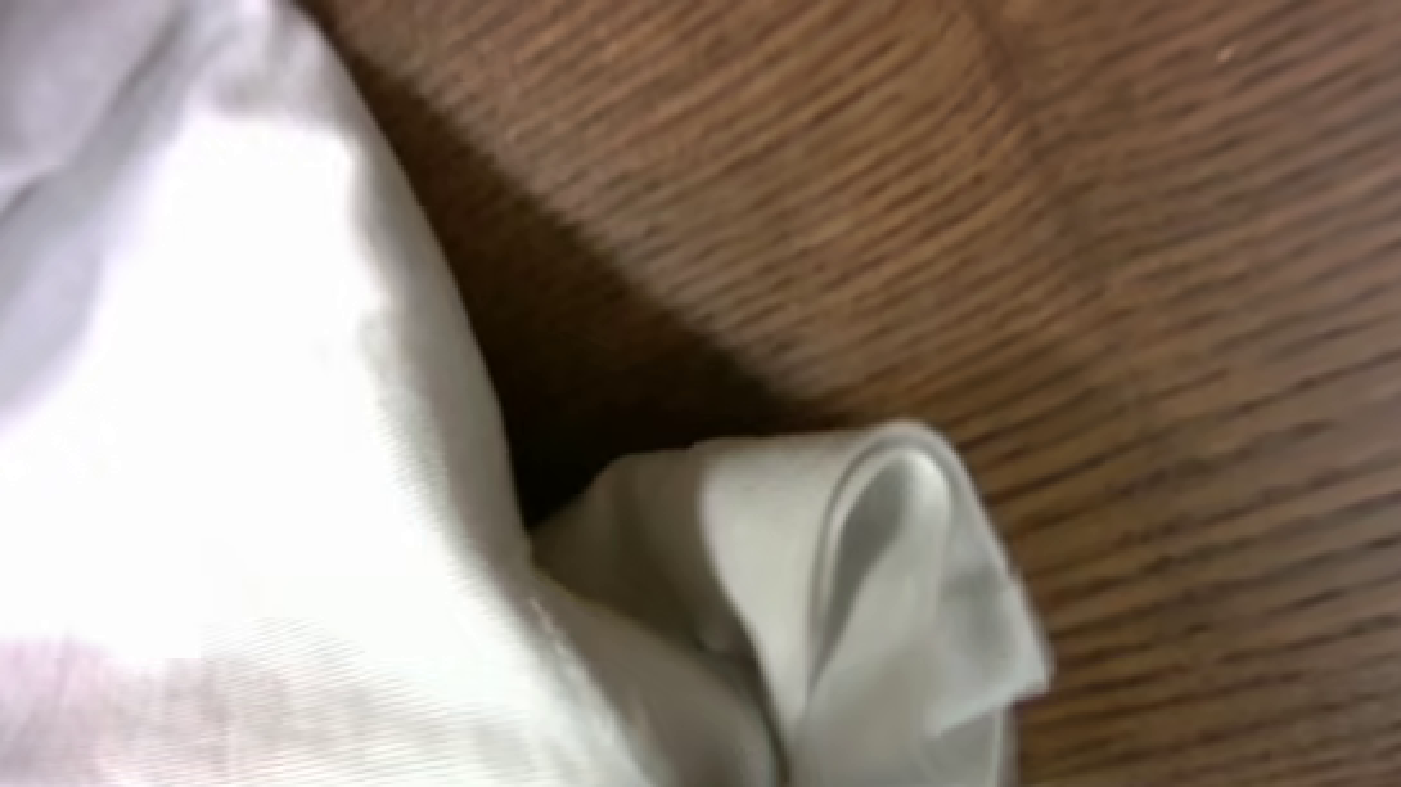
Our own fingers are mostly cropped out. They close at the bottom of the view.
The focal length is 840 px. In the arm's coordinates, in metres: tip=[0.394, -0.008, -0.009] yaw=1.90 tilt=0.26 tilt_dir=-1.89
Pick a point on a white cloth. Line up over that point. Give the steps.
White cloth: pixel (309, 721)
Going straight down, the gripper lands at: (767, 766)
Offset right in the image ≈ -0.052 m
Offset up in the image ≈ 0.004 m
Image right, in the arm's axes = (cos(yaw), sin(yaw)) = (cos(1.90), sin(1.90)) = (-0.323, 0.946)
Image up, in the arm's axes = (-sin(yaw), cos(yaw)) = (-0.946, -0.323)
Move = offset right * image right + offset up * image up = -0.052 * (-0.323, 0.946) + 0.004 * (-0.946, -0.323) = (0.013, -0.050) m
Goal = tip + move = (0.394, -0.008) + (0.013, -0.050) = (0.407, -0.058) m
Length of the move = sqrt(0.013^2 + (-0.050)^2) = 0.052 m
Lined up before the move (within 0.02 m)? 0.052 >= 0.02, so no
